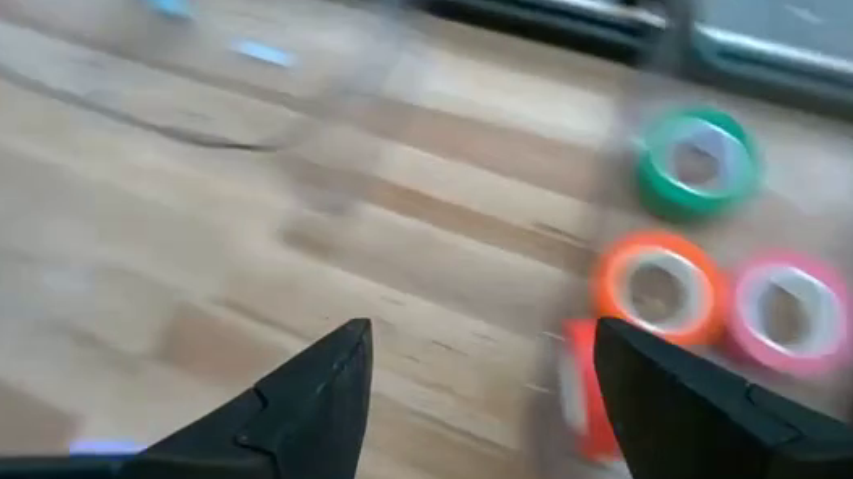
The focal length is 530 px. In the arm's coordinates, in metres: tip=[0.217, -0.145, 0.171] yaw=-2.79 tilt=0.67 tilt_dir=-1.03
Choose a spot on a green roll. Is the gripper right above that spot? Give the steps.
Green roll: at (700, 159)
Where the gripper would land: (510, 380)
Error right in the image ≈ 0.109 m
Error up in the image ≈ 0.119 m
Image right, in the arm's axes = (cos(yaw), sin(yaw)) = (cos(-2.79), sin(-2.79)) = (-0.939, -0.344)
Image up, in the arm's axes = (-sin(yaw), cos(yaw)) = (0.344, -0.939)
Move = error right * image right + error up * image up = 0.109 * (-0.939, -0.344) + 0.119 * (0.344, -0.939) = (-0.061, -0.149) m
Target = tip + move = (0.217, -0.145) + (-0.061, -0.149) = (0.156, -0.294) m
Length of the move = sqrt((-0.061)^2 + (-0.149)^2) = 0.161 m
Lined up (within 0.02 m)? 0.161 >= 0.02, so no
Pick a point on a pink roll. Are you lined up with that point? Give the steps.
Pink roll: at (811, 353)
Where the gripper would land: (510, 380)
Error right in the image ≈ 0.142 m
Error up in the image ≈ 0.011 m
Image right, in the arm's axes = (cos(yaw), sin(yaw)) = (cos(-2.79), sin(-2.79)) = (-0.939, -0.344)
Image up, in the arm's axes = (-sin(yaw), cos(yaw)) = (0.344, -0.939)
Move = error right * image right + error up * image up = 0.142 * (-0.939, -0.344) + 0.011 * (0.344, -0.939) = (-0.130, -0.059) m
Target = tip + move = (0.217, -0.145) + (-0.130, -0.059) = (0.087, -0.204) m
Length of the move = sqrt((-0.130)^2 + (-0.059)^2) = 0.143 m
Lined up (within 0.02 m)? 0.143 >= 0.02, so no
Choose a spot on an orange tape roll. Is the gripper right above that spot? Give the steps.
Orange tape roll: at (656, 264)
Where the gripper would land: (510, 380)
Error right in the image ≈ 0.078 m
Error up in the image ≈ 0.060 m
Image right, in the arm's axes = (cos(yaw), sin(yaw)) = (cos(-2.79), sin(-2.79)) = (-0.939, -0.344)
Image up, in the arm's axes = (-sin(yaw), cos(yaw)) = (0.344, -0.939)
Move = error right * image right + error up * image up = 0.078 * (-0.939, -0.344) + 0.060 * (0.344, -0.939) = (-0.053, -0.083) m
Target = tip + move = (0.217, -0.145) + (-0.053, -0.083) = (0.164, -0.228) m
Length of the move = sqrt((-0.053)^2 + (-0.083)^2) = 0.098 m
Lined up (within 0.02 m)? 0.098 >= 0.02, so no
